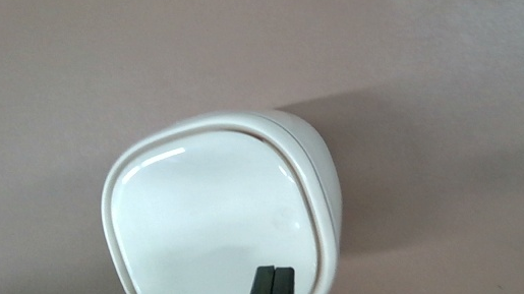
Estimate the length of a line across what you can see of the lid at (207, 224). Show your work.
True span ≈ 12.1 cm
Edge pixels: (110, 248), (314, 199)
Span in pixels = √((314 - 110)² + (248 - 199)²) = 210 px
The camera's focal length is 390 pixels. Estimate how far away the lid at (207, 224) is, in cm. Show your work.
Depth = focal length · true span / span in pixels = 390 · 12.1 / 210 = 22.5 cm
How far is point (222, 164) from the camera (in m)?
0.206
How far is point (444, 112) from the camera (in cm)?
31.5
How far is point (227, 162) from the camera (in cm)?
20.6
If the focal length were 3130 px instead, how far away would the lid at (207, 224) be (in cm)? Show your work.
Depth = focal length · true span / span in pixels = 3130 · 12.1 / 210 = 180.3 cm
